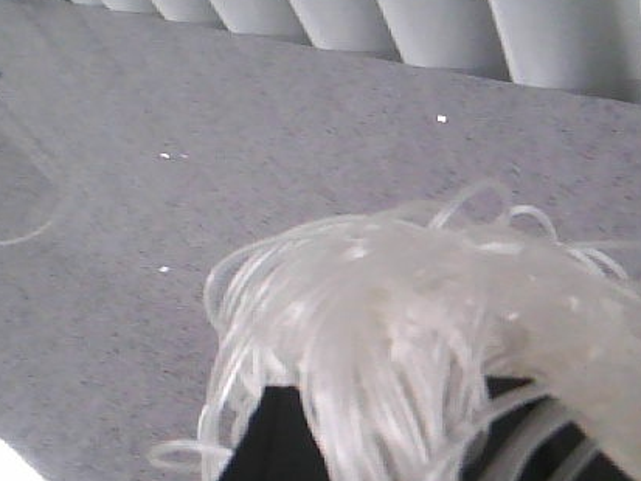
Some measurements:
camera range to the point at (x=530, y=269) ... 14.2 cm.
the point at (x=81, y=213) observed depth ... 85.5 cm.
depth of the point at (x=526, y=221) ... 56.1 cm.
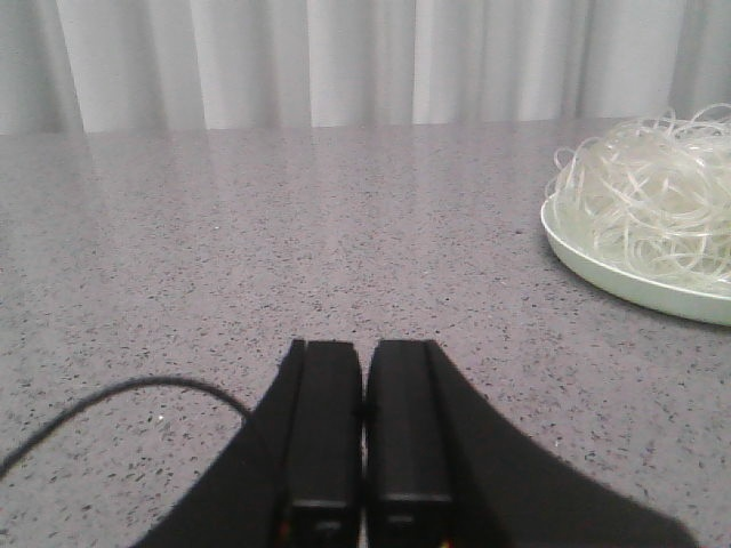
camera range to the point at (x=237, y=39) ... 66.6 cm.
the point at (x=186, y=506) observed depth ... 6.7 cm.
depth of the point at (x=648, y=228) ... 28.2 cm.
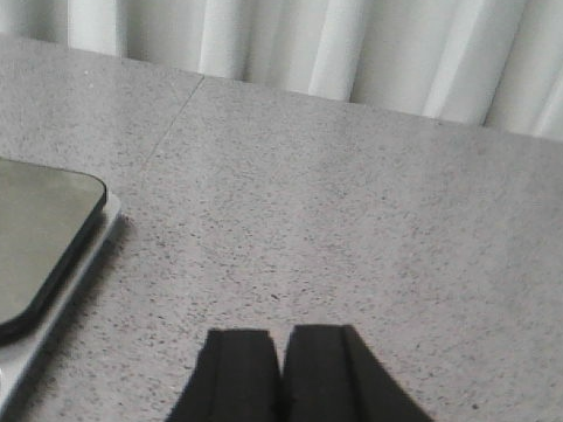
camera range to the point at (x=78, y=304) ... 33.2 cm.
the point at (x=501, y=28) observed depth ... 60.4 cm.
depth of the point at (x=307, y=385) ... 9.2 cm.
